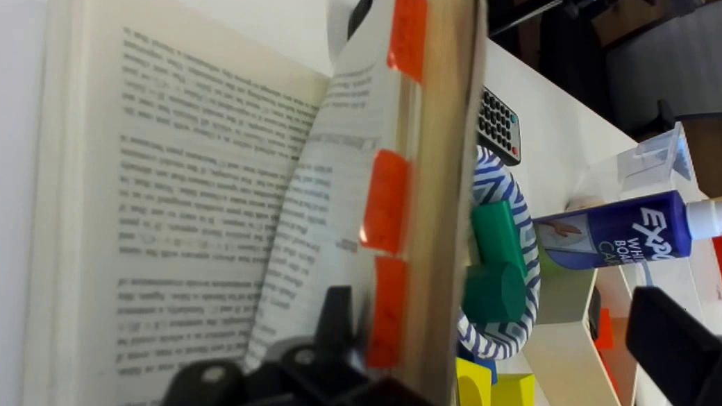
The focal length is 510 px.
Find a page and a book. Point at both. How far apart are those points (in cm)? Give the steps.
Page: pixel (191, 107), depth ≈ 22.4 cm
Book: pixel (249, 177), depth ≈ 24.4 cm
Difference in the image plane ≈ 3.4 cm
Depth difference = 24.4 - 22.4 = 2.0 cm
Total distance = sqrt(difference in the image plane^2 + depth difference^2) = sqrt(3.4^2 + 2.0^2) = 3.9 cm
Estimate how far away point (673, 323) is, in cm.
13.3
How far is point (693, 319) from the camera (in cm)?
13.2
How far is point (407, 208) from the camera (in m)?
0.170
